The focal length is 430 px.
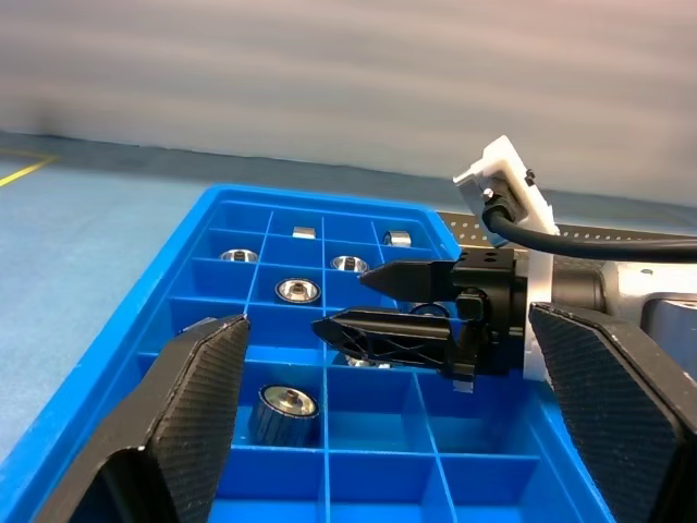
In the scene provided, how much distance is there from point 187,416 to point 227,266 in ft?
0.84

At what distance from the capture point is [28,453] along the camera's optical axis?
14.7 cm

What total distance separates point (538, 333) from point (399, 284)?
0.15 metres

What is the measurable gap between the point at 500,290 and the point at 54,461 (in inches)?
7.39

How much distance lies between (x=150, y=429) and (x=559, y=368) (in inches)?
3.15

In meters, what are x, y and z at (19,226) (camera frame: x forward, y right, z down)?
(0.405, -0.317, -0.039)

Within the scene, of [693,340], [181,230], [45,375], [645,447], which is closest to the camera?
[645,447]

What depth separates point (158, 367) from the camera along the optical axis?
7.1 centimetres

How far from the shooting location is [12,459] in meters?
0.14

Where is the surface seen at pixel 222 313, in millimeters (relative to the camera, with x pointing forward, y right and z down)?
(273, -80, 30)

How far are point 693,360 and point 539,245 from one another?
0.07 m

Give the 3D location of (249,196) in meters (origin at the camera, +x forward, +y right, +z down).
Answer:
(0.401, -0.092, -0.065)

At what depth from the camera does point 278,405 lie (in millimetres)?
215

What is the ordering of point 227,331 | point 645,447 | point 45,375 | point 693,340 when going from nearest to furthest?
1. point 645,447
2. point 227,331
3. point 693,340
4. point 45,375

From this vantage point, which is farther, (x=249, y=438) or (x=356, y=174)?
(x=356, y=174)

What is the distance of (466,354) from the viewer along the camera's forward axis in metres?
0.20

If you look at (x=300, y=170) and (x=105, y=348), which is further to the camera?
(x=300, y=170)

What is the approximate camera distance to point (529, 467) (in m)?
0.20

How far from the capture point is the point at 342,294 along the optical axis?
334 millimetres

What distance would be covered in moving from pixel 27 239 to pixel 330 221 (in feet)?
0.92

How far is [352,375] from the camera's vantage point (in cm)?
23.3

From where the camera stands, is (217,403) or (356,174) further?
(356,174)

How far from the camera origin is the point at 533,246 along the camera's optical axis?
149 mm
